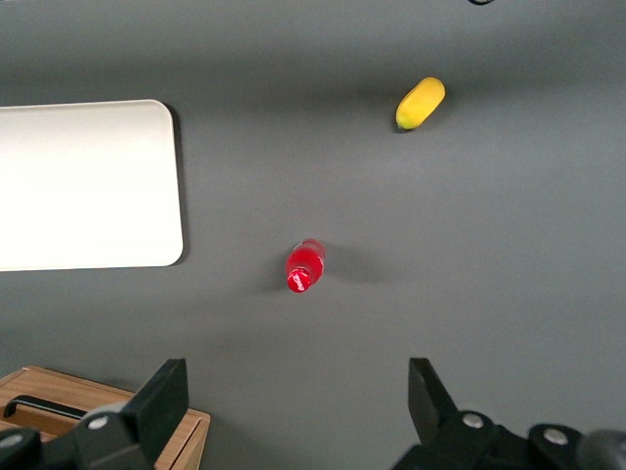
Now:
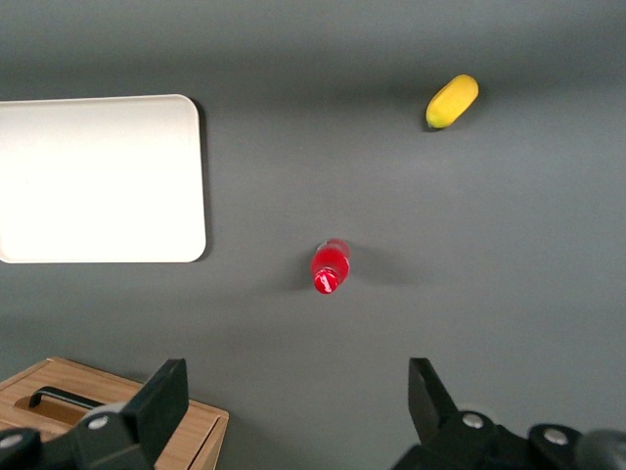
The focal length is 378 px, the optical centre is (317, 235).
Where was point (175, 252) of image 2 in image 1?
[152, 255]
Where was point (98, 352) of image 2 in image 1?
[76, 359]
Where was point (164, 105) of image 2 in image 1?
[138, 110]
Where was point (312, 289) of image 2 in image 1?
[287, 289]
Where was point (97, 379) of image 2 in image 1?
[75, 386]
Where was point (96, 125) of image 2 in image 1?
[69, 131]
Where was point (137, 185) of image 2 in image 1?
[112, 190]
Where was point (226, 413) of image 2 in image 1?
[207, 416]
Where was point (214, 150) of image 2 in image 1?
[189, 154]
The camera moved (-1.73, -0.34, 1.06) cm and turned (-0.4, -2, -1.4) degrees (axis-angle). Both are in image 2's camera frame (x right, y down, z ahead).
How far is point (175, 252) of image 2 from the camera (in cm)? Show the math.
Same point in image 1: (152, 255)
Lens distortion: small
Corrected for the turn = (152, 255) rotated by (0.4, 2, 1.4) degrees = (167, 248)
Parallax in x = 167 - 175 = -8 px, too small to triangulate
Estimated depth ≈ 62.5 cm
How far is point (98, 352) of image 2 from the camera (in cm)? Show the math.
Same point in image 1: (76, 359)
Lens distortion: small
Corrected for the turn = (76, 359) rotated by (0.4, 2, 1.4) degrees = (92, 348)
Parallax in x = 92 - 98 = -6 px, too small to triangulate
Estimated depth ≈ 65.9 cm
